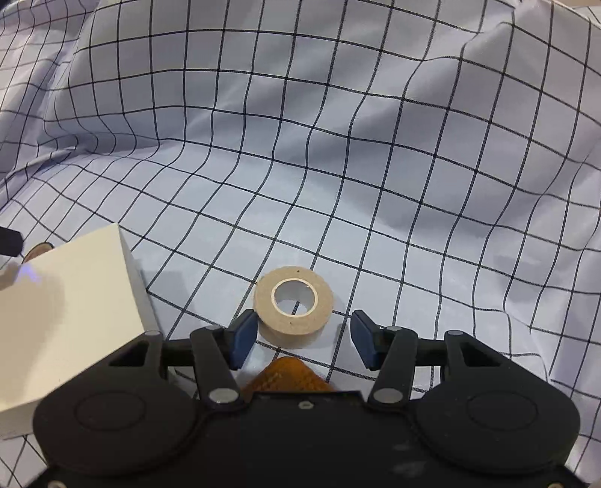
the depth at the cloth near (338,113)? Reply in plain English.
I'd estimate 191 mm.
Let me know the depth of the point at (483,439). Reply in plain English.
About 37 mm.
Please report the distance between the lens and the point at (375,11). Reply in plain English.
Roughly 140 mm.
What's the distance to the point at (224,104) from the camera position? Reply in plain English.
Estimated at 215 mm.
